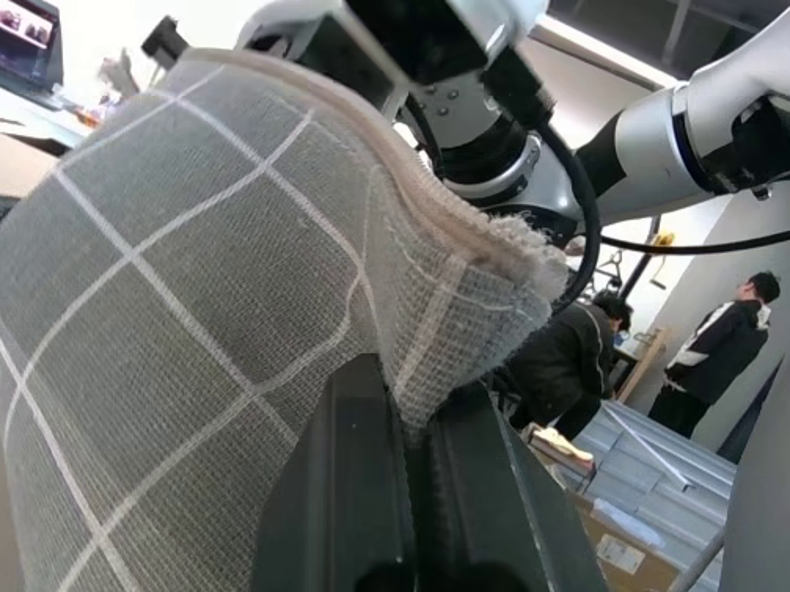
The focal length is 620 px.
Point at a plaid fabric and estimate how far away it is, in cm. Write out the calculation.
Location: (244, 236)
Edge pixels: (24, 571), (391, 130)
Apparent span = √((391 - 24)² + (571 - 130)²) = 574 px
True span ≈ 10.8 cm
Depth = focal length · true span / apparent span = 620 · 10.8 / 574 = 11.7 cm
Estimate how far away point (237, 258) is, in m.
0.121
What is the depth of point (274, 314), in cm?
11.3
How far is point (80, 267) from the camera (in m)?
0.139
